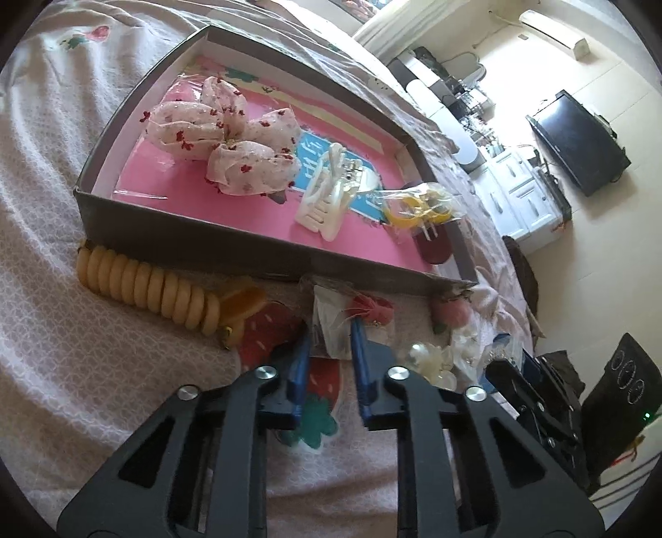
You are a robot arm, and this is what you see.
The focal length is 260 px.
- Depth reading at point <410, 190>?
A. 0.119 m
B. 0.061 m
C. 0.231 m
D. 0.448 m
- C
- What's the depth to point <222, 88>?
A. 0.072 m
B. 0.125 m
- B
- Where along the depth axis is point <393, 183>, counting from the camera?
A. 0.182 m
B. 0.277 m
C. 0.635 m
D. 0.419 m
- B
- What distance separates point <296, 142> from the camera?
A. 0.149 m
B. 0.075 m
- A
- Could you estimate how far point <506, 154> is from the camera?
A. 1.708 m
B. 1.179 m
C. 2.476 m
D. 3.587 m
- B
